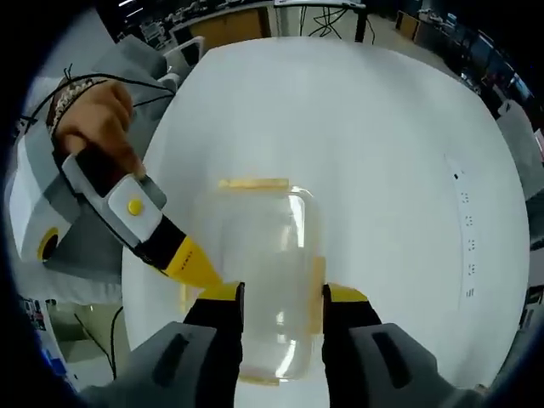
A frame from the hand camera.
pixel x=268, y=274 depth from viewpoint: 19.1 centimeters
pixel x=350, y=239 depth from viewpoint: 19.7 centimeters
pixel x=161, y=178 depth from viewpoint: 25.0 centimeters
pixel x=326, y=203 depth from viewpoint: 21.2 centimeters
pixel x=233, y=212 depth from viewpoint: 22.0 centimeters
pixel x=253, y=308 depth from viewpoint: 18.5 centimeters
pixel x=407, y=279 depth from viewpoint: 17.3 centimeters
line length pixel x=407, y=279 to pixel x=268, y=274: 17.9 centimeters
